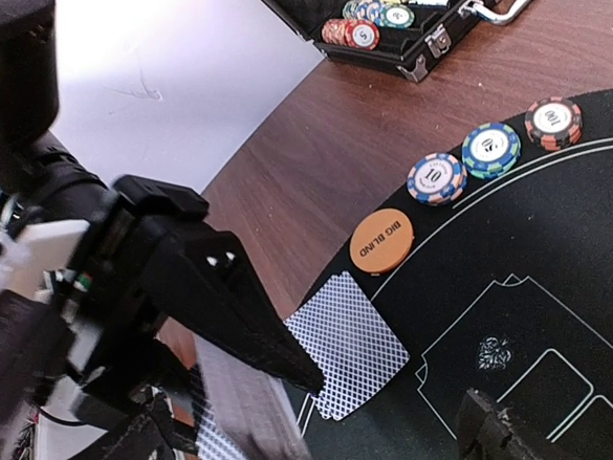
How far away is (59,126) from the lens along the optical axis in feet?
1.400

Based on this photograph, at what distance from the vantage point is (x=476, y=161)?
0.210m

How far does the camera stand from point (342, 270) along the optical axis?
25.4 centimetres

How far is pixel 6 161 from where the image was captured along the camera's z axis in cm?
11.1

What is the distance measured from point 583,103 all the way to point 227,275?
9.75 inches

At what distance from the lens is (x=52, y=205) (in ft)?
0.383

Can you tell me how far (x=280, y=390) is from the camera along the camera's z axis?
4.52 inches

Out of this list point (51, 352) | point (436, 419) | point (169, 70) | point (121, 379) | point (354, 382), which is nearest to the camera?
point (51, 352)

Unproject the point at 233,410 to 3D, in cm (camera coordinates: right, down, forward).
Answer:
(-2.2, 5.2, 9.3)

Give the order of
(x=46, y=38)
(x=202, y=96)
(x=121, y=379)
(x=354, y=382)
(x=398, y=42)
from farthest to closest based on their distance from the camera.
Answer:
(x=202, y=96) → (x=398, y=42) → (x=354, y=382) → (x=121, y=379) → (x=46, y=38)

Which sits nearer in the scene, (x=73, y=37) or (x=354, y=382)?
(x=354, y=382)

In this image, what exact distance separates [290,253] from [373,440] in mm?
172

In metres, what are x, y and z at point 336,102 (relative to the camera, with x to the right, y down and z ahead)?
(0.034, -0.144, 0.383)

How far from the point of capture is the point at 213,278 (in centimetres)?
11.3

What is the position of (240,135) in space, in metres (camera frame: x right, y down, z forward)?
(-0.101, -0.144, 0.527)

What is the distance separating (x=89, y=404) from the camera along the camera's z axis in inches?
4.31

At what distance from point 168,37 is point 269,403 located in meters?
0.492

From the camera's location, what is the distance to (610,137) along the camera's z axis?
0.159 m

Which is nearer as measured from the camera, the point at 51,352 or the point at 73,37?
the point at 51,352

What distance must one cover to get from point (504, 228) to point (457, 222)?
0.105 feet

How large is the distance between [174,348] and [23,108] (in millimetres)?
312

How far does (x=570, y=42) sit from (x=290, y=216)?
0.299m
